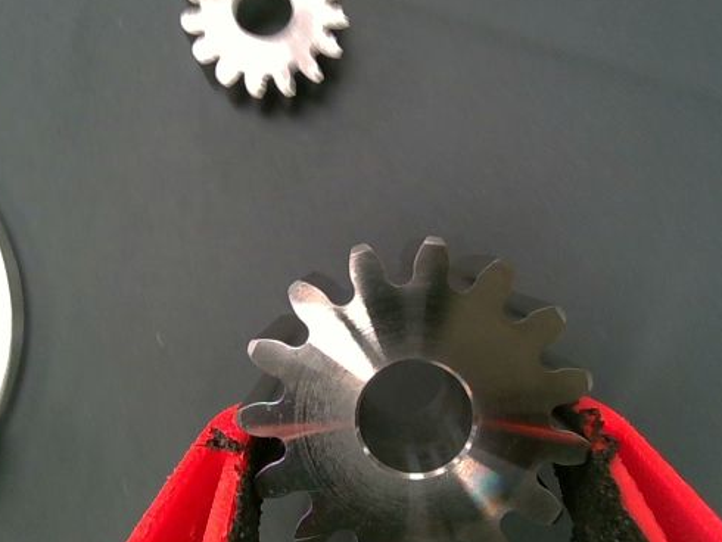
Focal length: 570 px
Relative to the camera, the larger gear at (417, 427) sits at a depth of 0.08 metres.
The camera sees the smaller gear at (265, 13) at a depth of 0.16 metres.
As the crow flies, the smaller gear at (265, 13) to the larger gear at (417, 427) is 0.13 metres.
